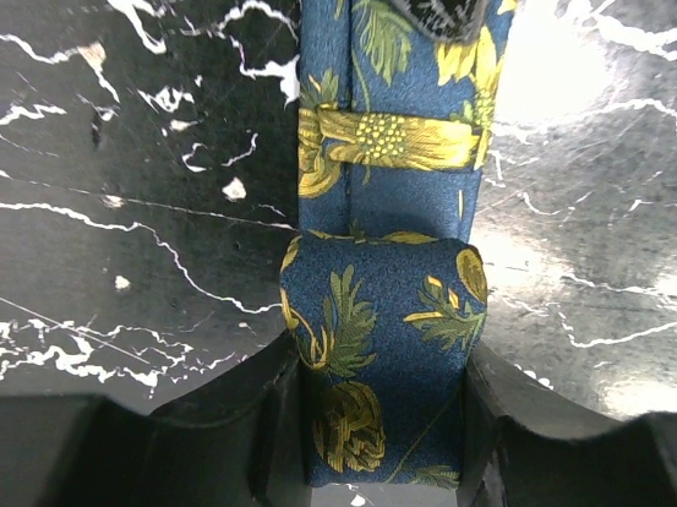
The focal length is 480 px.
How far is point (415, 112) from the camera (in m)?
0.119
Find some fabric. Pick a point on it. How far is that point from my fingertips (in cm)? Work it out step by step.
Where the fingertips would meet: pixel (387, 325), depth ~ 14.9 cm
Fabric: pixel (398, 104), depth ~ 11.9 cm
Ahead = object depth - fingertip depth = 11.9 - 14.9 = -3.0 cm
Right of the fingertips ~ 0.3 cm
Down from the fingertips ~ -5.9 cm
Straight-line distance = sqrt(ahead**2 + right**2 + down**2) = sqrt((-3.0)**2 + 0.3**2 + (-5.9)**2) = 6.6 cm
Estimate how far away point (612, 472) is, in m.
0.044
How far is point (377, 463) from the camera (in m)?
0.107
